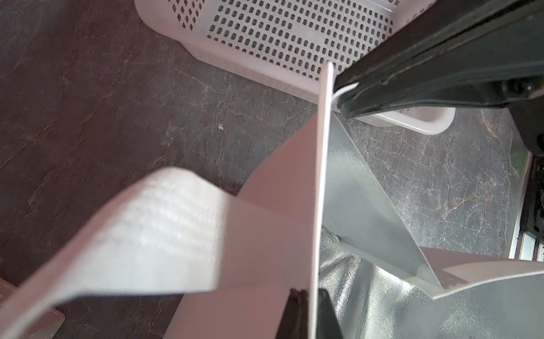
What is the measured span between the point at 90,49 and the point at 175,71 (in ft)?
0.317

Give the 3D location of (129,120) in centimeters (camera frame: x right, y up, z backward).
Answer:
(-16.0, 5.5, -36.0)

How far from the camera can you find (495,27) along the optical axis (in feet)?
0.223

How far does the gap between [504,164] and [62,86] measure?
0.607m

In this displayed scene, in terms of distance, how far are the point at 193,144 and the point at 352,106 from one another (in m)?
0.296

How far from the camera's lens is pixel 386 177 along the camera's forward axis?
1.298 feet

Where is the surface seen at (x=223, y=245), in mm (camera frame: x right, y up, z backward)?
(-13, -19, -87)

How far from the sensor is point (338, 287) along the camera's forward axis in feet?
1.155

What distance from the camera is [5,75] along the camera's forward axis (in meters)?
0.350

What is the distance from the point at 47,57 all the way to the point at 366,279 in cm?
44.0

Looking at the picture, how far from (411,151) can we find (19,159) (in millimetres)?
462

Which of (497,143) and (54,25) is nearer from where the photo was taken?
(54,25)

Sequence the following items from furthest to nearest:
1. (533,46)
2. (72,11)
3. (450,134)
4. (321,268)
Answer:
(450,134)
(72,11)
(321,268)
(533,46)

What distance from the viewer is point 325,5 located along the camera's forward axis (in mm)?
421

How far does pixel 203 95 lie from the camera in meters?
0.377

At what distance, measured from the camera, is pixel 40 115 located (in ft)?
1.143

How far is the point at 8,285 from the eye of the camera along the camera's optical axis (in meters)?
0.315

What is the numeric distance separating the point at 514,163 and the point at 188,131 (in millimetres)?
489

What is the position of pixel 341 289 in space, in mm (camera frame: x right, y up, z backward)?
(83, -128, -353)

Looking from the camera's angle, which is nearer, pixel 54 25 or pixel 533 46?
pixel 533 46

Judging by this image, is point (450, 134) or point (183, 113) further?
point (450, 134)

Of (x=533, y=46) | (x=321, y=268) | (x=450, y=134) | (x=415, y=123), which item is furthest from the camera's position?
(x=450, y=134)

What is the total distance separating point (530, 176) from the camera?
424 mm
